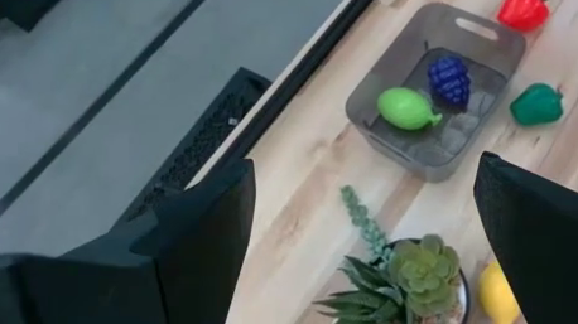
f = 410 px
[request] Is the dark green pepper near x=538, y=110 at a distance of less than 60 centimetres from the tips of the gripper fingers?
(A) No (B) Yes
[reply] (B) Yes
[request] What advance is still needed to bring the fingertips level with the light green fruit near x=403, y=106?
(A) 36.9 centimetres (B) 57.0 centimetres (C) 136.1 centimetres (D) 88.1 centimetres
[reply] (A) 36.9 centimetres
[request] Camera view: the light green fruit near x=403, y=106 left or right of the gripper?
(A) right (B) left
[reply] (A) right
[request] how much further does the gripper need to advance to be level with the potted plant near x=409, y=293
(A) 10.5 centimetres (B) 19.3 centimetres (C) 64.6 centimetres (D) 35.3 centimetres
[reply] (B) 19.3 centimetres
[request] To get the tool pointing straight at the potted plant near x=409, y=293, which way do I go and by how much?
(A) left 6.6 centimetres; down 23.3 centimetres (B) right 6.6 centimetres; down 23.3 centimetres (C) left 6.6 centimetres; up 23.3 centimetres (D) right 6.6 centimetres; up 23.3 centimetres
[reply] (B) right 6.6 centimetres; down 23.3 centimetres
